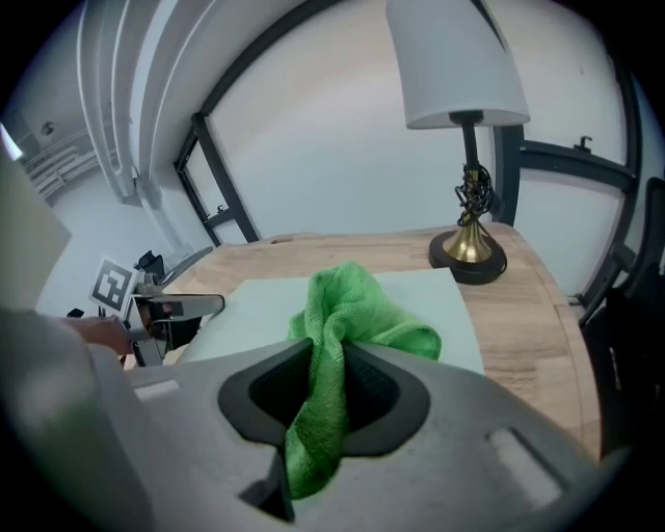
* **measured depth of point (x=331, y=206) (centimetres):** 83.0
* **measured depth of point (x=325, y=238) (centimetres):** 45.8
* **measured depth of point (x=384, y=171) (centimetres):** 60.5
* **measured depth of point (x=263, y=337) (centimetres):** 15.3
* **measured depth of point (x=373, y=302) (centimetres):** 10.7
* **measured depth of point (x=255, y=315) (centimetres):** 18.6
